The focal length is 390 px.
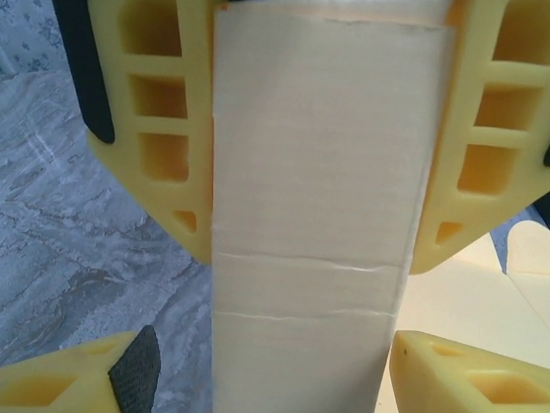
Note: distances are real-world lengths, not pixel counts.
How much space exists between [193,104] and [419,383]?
0.07 metres

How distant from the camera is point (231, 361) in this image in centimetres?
9.0

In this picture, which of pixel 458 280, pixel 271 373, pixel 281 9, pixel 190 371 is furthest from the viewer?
pixel 458 280

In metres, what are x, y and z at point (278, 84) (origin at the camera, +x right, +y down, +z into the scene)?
(0.001, -0.021, 0.067)

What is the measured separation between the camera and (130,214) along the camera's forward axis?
35.4 centimetres

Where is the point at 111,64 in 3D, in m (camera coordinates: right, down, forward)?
(-0.028, -0.024, 0.066)

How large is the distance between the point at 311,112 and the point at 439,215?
0.106 ft

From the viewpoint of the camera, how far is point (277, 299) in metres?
0.08

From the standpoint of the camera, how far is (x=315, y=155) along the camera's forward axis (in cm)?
7.1

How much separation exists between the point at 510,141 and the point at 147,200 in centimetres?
6.9

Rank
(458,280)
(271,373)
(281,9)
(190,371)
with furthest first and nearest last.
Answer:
(458,280) > (190,371) > (271,373) > (281,9)

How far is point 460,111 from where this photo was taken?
0.07 metres

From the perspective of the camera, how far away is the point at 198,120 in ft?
0.23

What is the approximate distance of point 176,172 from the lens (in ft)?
0.26

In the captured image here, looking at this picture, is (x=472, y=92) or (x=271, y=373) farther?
(x=271, y=373)

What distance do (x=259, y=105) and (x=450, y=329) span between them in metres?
0.23

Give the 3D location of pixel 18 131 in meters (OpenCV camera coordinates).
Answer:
(-0.324, -0.094, 0.477)

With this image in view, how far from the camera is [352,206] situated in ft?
0.24

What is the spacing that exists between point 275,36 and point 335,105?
1.5 centimetres

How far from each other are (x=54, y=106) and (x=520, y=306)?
0.56 meters

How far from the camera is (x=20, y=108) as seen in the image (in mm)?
521

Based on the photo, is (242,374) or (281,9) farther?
(242,374)

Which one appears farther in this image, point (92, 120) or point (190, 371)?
point (190, 371)
